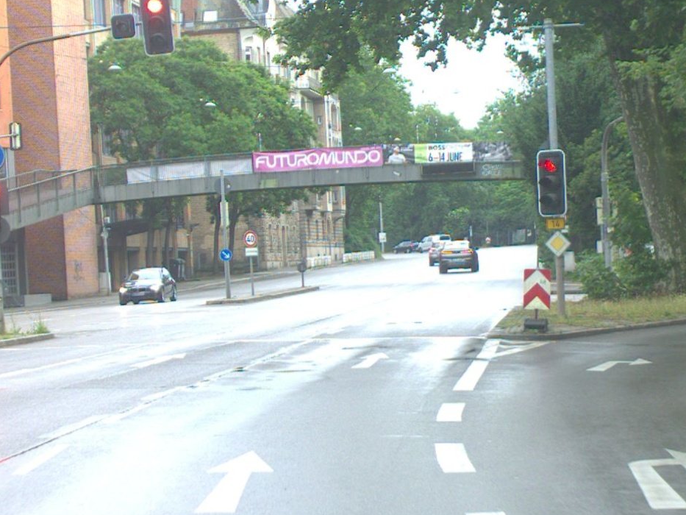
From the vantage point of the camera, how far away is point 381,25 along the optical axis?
58.6 meters

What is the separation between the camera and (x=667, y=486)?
56.3 ft

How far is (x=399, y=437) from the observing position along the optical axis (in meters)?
22.1

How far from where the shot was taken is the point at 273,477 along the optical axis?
59.8 ft

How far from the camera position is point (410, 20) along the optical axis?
189 ft

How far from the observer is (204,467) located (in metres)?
18.9

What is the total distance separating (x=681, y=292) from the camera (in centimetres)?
6389

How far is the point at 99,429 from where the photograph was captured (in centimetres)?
2342

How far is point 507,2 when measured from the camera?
57008 mm
